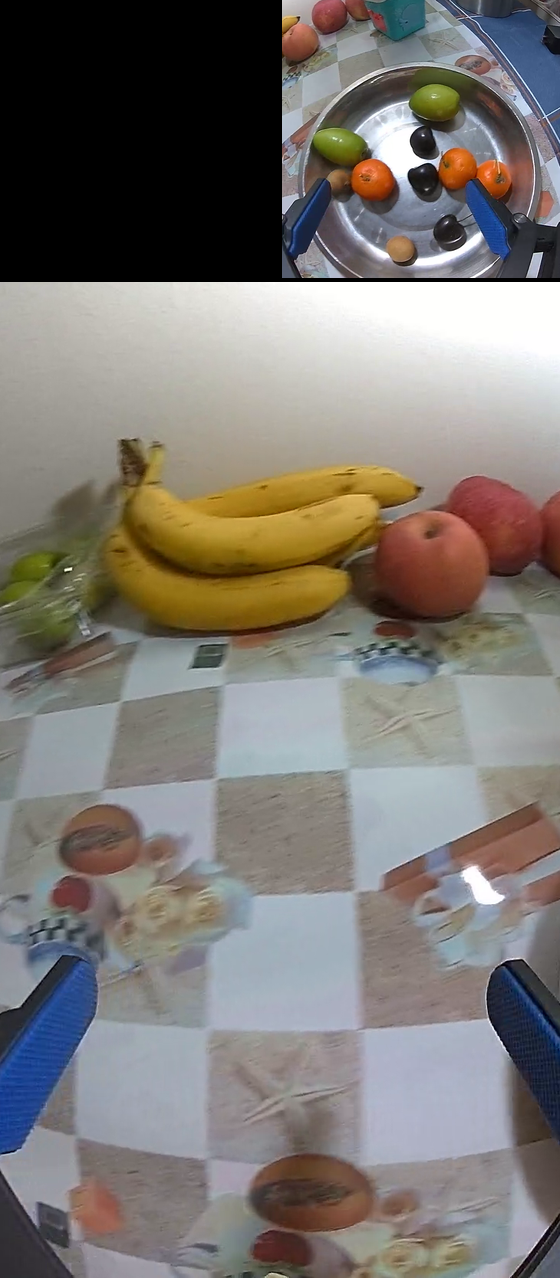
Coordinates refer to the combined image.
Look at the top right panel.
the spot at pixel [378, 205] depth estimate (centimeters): 17.5
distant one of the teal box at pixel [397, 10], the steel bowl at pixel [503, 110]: teal box
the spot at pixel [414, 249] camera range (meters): 0.157
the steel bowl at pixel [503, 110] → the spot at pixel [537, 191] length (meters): 0.088
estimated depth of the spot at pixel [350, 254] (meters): 0.140
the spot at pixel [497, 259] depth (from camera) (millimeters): 121
